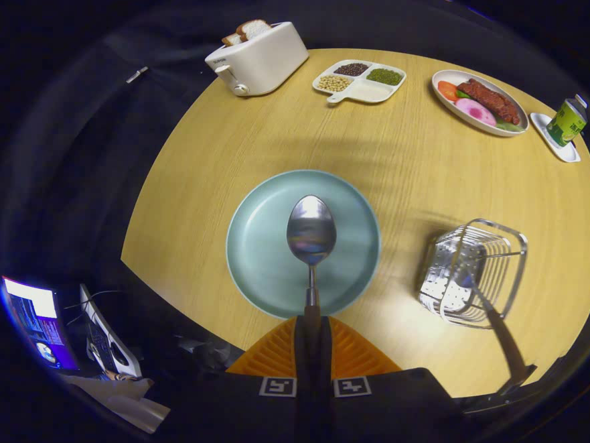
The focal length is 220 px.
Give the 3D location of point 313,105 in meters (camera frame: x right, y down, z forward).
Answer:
(0.027, -0.242, 0.346)

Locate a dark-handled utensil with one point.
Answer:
(501,336)

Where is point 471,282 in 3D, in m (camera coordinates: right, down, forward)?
(0.208, 0.080, 0.188)

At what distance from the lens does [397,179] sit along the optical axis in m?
0.259

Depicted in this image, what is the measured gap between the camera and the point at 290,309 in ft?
0.843

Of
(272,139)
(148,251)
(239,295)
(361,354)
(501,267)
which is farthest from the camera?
(148,251)

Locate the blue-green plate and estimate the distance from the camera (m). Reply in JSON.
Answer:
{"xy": [256, 252], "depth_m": 0.293}

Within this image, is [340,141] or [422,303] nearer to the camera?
[422,303]

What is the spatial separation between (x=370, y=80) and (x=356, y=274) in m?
0.385

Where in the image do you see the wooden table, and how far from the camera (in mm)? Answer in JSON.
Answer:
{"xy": [203, 185], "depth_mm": 374}

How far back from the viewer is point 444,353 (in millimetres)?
178

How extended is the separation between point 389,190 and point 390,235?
0.067 metres

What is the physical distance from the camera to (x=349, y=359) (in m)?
0.082

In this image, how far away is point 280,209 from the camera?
0.295 m

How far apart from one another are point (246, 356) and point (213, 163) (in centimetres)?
37.9

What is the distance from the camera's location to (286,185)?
29.3 cm

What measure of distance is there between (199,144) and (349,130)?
31.3cm

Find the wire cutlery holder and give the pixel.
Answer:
[474,272]

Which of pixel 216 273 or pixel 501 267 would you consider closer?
pixel 501 267

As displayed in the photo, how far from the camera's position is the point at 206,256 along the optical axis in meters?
0.330

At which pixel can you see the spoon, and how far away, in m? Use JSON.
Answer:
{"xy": [311, 242], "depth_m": 0.183}

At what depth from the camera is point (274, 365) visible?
7.9 cm
